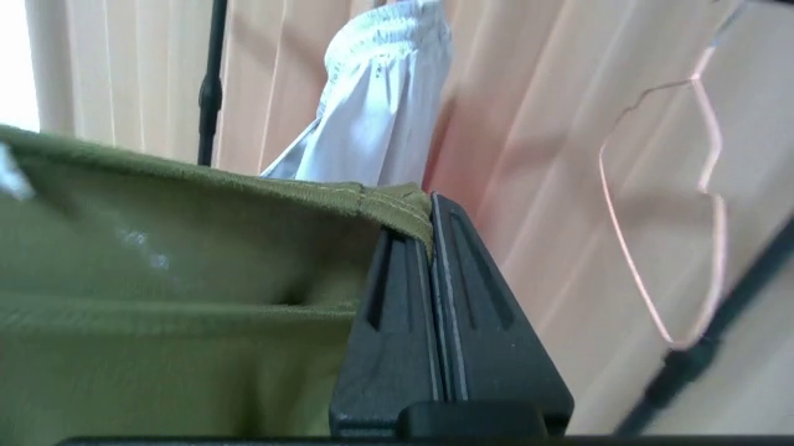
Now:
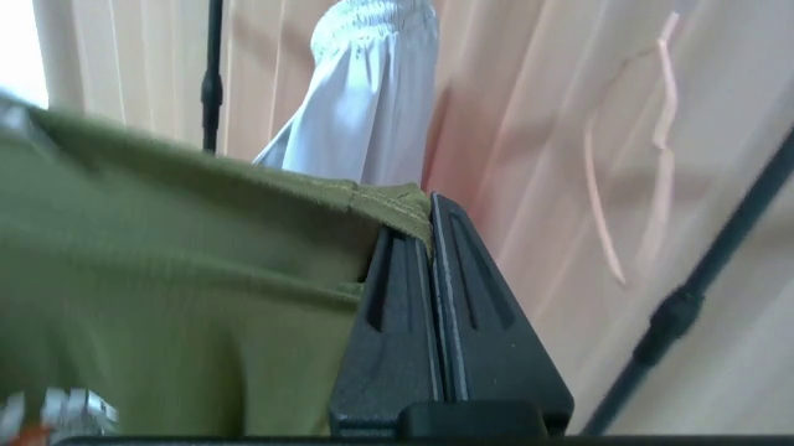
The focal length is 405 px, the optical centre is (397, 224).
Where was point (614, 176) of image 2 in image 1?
[625, 196]
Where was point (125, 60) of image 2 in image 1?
[117, 58]
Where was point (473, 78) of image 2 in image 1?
[481, 89]
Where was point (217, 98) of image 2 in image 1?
[216, 103]
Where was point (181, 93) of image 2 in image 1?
[175, 94]
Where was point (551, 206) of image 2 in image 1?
[558, 222]
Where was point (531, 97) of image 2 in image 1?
[541, 110]
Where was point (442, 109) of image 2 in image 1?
[447, 119]
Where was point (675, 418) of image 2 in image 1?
out of view
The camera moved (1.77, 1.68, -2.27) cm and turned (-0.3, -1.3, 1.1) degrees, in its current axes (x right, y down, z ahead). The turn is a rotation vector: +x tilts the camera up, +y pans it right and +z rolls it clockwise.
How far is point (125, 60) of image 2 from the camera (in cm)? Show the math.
Same point in image 1: (117, 58)
Lens distortion: small
Without the rotation = (117, 58) rotated by (0.3, 1.3, -1.1) degrees = (127, 63)
Parallax in y = 63 - 60 = 3 px, too small to triangulate
Depth by eye ≈ 96.9 cm
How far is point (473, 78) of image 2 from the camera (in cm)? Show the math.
Same point in image 1: (481, 89)
Lens distortion: small
Without the rotation = (481, 89) rotated by (0.3, 1.3, -1.1) degrees = (488, 84)
Parallax in x = 488 - 473 = 15 px
Pixels from centre = 488 - 397 = 91 px
Depth = (focal length · move right - pixels from centre · move ahead) / parallax = (405 · 1.77 - 91 · (-2.27)) / 15 = (716.85 - (-206.57)) / 15 = 923.42 / 15 = 61.6 cm
